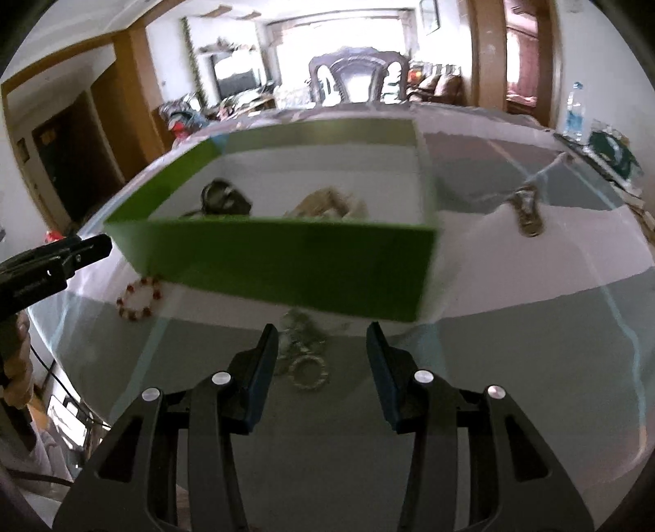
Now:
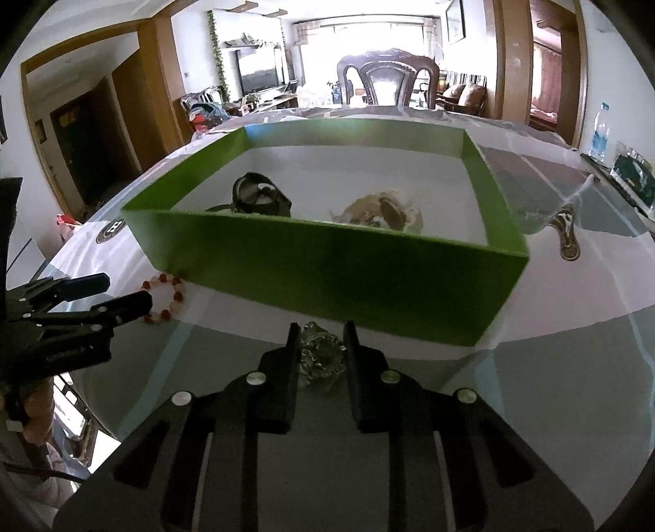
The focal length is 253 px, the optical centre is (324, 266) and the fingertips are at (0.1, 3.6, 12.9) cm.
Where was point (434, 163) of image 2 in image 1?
[386, 154]
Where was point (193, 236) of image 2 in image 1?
[167, 241]
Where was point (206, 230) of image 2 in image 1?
[179, 235]
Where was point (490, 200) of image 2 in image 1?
[424, 183]
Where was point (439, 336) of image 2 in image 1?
[377, 313]
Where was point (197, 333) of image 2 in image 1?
[174, 326]
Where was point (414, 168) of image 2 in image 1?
[368, 161]
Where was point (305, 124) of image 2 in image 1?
[268, 129]
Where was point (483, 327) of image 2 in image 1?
[415, 303]
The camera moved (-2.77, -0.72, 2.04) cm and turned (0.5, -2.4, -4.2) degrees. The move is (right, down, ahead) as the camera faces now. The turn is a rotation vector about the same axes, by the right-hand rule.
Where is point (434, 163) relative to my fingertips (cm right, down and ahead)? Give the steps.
In image 1: (386, 154)
Lens distortion: too large to triangulate
Depth by eye ≈ 23.9 cm
Right of the camera ≈ 12.0 cm
Down from the camera ≈ -11.2 cm
Offset = (right, down, depth) − fingertips = (12.0, -11.2, 23.9) − (0.1, 3.6, 12.9) = (11.9, -14.8, 11.0) cm
If I closed now, would that point be between the fingertips? no
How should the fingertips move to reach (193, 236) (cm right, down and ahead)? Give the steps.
In image 1: (167, 241)
Lens distortion: too large to triangulate
Depth by eye ≈ 13.9 cm
Right of the camera ≈ -8.0 cm
Down from the camera ≈ -1.8 cm
Offset = (right, down, depth) − fingertips = (-8.0, -1.8, 13.9) − (0.1, 3.6, 12.9) = (-8.1, -5.4, 1.0) cm
If I closed now, would that point be between the fingertips? no
